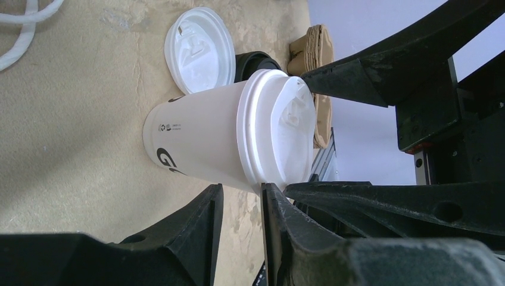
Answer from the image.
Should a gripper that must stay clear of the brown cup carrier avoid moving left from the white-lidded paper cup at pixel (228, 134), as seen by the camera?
no
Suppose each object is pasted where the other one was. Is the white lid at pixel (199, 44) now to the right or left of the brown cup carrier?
right
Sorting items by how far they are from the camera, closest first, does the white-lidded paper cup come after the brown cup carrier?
no
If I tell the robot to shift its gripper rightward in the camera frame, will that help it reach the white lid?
no
